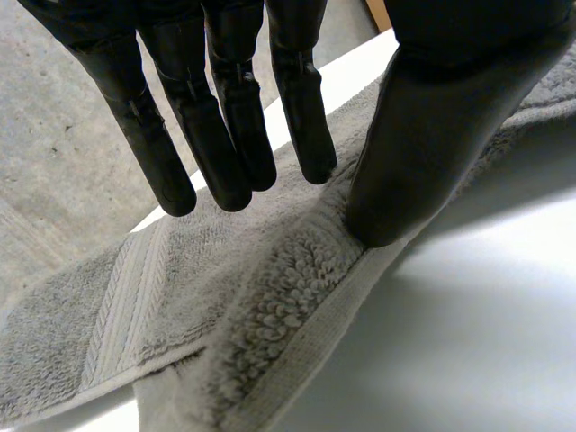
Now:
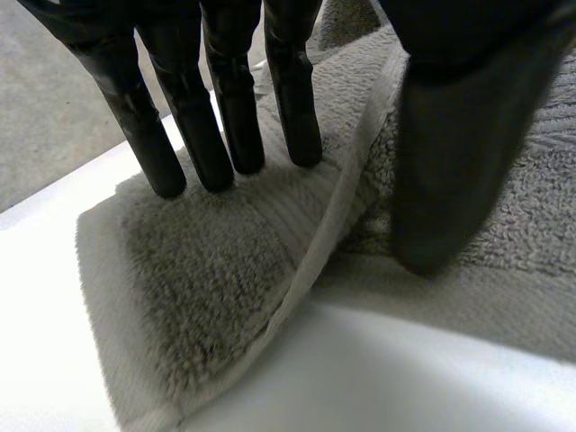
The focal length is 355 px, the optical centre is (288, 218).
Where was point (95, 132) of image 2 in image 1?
[11, 303]
